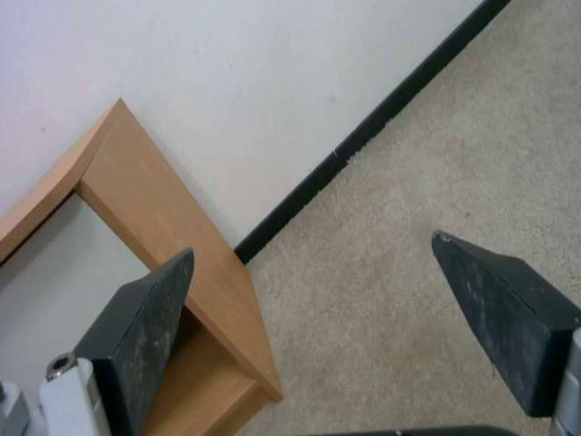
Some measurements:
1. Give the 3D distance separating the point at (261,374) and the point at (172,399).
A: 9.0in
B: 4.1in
A
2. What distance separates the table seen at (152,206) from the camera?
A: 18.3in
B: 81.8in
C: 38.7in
A
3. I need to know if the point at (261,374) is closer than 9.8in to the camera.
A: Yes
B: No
B
